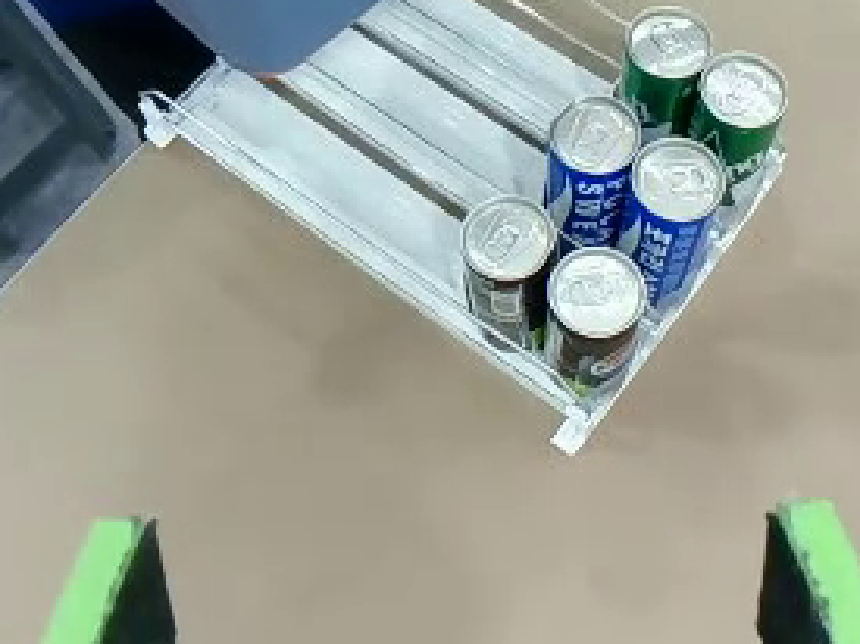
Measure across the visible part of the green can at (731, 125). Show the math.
True span ≈ 4.9 cm
Edges: (695, 116), (777, 137)
Apparent span = √((777 − 695)² + (137 − 116)²) = 85 px
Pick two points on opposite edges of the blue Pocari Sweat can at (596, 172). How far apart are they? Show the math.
True span ≈ 4.5 cm
Edges: (550, 169), (631, 175)
Apparent span = √((631 − 550)² + (175 − 169)²) = 81 px
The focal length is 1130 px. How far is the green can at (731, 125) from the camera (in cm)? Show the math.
Distance = focal length × true span / apparent span = 1130 × 4.9 / 85 = 65.1 cm
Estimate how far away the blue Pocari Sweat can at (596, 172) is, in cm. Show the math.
Distance = focal length × true span / apparent span = 1130 × 4.5 / 81 = 62.8 cm
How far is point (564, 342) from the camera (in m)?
0.612
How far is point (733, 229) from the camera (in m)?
0.734
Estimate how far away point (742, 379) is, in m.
0.693
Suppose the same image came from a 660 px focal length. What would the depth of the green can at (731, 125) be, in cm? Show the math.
Distance = focal length × true span / apparent span = 660 × 4.9 / 85 = 38.0 cm
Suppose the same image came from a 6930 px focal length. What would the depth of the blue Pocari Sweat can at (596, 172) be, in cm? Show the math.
Distance = focal length × true span / apparent span = 6930 × 4.5 / 81 = 385.0 cm
